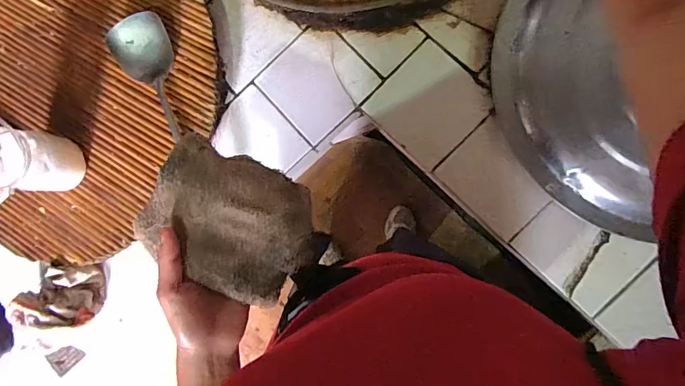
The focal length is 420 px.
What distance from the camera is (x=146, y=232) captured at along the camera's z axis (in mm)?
377

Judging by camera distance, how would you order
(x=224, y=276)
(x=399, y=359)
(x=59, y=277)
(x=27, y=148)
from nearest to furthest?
(x=399, y=359), (x=224, y=276), (x=27, y=148), (x=59, y=277)

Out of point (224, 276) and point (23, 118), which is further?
point (23, 118)

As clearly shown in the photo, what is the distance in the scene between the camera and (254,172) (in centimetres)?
40.0

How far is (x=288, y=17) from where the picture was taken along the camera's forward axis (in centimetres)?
66.1

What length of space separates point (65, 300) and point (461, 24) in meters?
0.754

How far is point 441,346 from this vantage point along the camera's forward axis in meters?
0.295

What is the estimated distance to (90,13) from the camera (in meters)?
0.633

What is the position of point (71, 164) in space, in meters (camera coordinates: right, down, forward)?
(-0.411, -0.042, 0.592)

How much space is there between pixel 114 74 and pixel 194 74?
13.5 centimetres

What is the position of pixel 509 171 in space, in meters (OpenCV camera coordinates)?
(0.245, -0.033, 0.645)

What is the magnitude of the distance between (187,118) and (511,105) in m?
0.485

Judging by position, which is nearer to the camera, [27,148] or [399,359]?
[399,359]

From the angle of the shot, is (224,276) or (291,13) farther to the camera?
(291,13)

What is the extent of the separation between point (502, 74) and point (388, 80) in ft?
0.538

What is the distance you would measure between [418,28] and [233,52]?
29.8 centimetres

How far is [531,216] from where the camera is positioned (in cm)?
64.3

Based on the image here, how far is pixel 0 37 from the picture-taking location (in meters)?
0.647

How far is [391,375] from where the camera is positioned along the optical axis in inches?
11.58

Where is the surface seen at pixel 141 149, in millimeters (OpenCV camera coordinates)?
(-321, -70, 634)

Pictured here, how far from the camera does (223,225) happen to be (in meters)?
0.384

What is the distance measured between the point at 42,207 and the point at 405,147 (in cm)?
58.7

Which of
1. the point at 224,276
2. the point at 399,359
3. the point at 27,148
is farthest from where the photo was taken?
the point at 27,148
